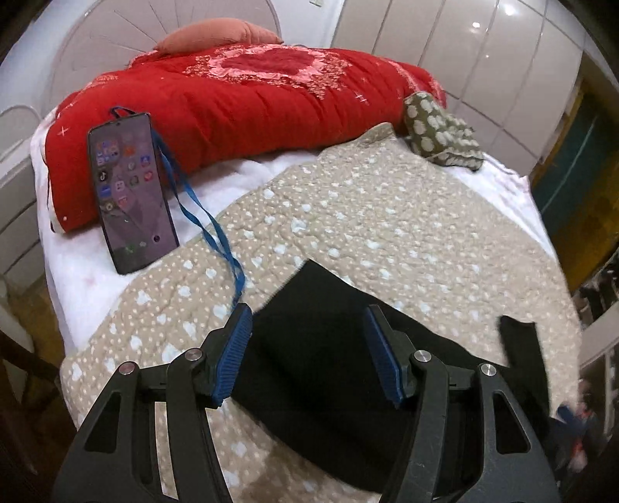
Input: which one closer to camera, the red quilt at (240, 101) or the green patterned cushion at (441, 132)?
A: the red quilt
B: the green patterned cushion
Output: A
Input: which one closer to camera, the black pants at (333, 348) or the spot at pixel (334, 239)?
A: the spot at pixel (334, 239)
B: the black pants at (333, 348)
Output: B
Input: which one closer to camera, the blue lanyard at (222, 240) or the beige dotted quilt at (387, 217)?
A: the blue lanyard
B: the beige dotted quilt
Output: A
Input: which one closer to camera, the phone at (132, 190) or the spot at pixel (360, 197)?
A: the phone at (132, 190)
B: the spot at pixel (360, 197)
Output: A
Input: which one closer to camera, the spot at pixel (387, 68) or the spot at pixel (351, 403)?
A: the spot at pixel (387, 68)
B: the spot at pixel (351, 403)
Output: B
